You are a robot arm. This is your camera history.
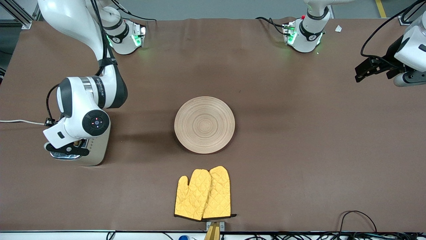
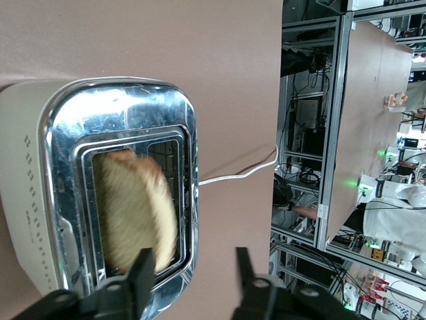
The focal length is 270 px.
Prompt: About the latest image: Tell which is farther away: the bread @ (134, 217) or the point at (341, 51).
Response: point at (341, 51)

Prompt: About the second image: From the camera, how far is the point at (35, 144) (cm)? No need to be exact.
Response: 18

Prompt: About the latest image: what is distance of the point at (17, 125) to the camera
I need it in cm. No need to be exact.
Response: 21

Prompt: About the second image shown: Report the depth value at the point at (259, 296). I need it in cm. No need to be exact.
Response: 11

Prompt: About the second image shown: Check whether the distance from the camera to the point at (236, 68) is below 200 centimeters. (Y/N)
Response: Y

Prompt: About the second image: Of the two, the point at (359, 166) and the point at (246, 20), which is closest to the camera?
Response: point at (246, 20)

